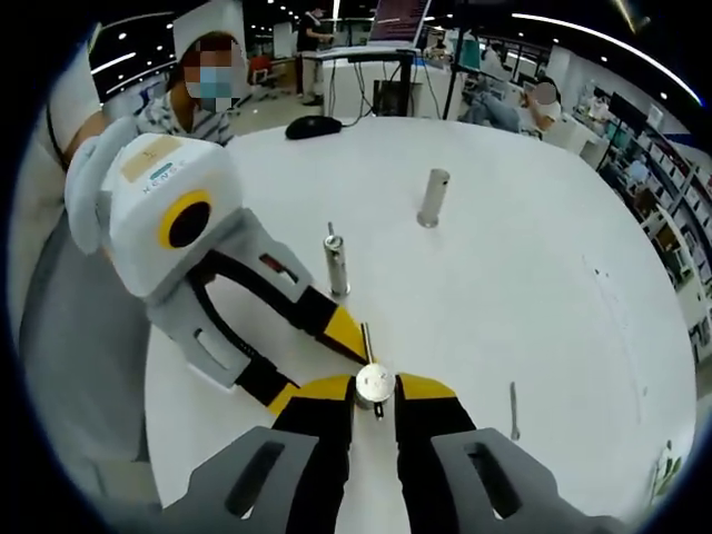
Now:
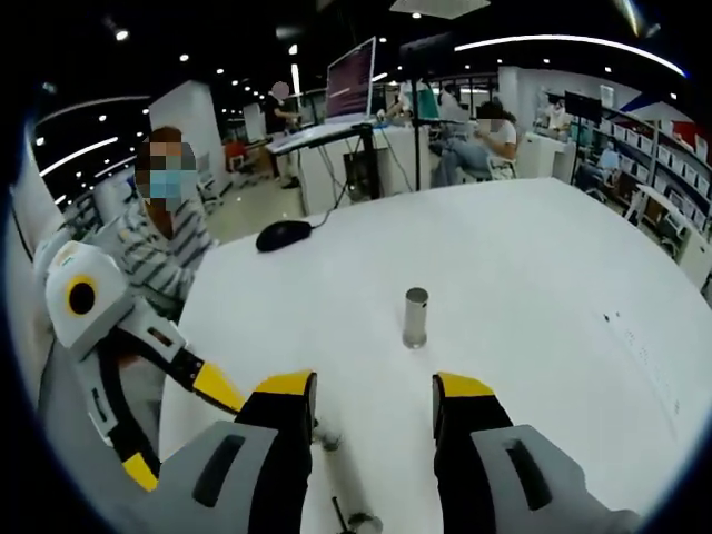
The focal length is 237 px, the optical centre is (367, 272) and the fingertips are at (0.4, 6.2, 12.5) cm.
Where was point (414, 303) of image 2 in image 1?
[436, 179]
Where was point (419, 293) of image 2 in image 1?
[442, 173]
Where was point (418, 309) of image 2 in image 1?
[439, 185]
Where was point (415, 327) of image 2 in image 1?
[432, 204]
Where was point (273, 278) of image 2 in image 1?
[298, 161]
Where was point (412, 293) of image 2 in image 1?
[435, 172]
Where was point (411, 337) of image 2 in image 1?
[424, 218]
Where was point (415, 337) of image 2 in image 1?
[428, 220]
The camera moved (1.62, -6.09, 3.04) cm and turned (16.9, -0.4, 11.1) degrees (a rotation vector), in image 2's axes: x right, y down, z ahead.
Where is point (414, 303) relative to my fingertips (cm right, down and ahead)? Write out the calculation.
Match in image 1: (436, 179)
Lens distortion: too large to triangulate
Depth ≈ 19.0 cm
Right of the camera ≈ 3.9 cm
Down from the camera ≈ 2.6 cm
Offset = (right, down, depth) − fingertips = (3.9, 2.6, 19.0) − (0.4, 6.2, 12.5) = (3.5, -3.6, 6.5) cm
Between the fingers? no
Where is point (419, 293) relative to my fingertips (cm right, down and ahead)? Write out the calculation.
Match in image 1: (442, 173)
Lens distortion: too large to triangulate
Depth ≈ 19.5 cm
Right of the camera = (x − centre x) × depth ÷ focal length = (419 − 367) × 19.5 ÷ 237 = 4.3 cm
Down from the camera = (y − centre y) × depth ÷ focal length = (293 − 272) × 19.5 ÷ 237 = 1.7 cm
Offset = (right, down, depth) − fingertips = (4.3, 1.7, 19.5) − (0.4, 6.2, 12.5) = (3.9, -4.5, 7.0) cm
Between the fingers? no
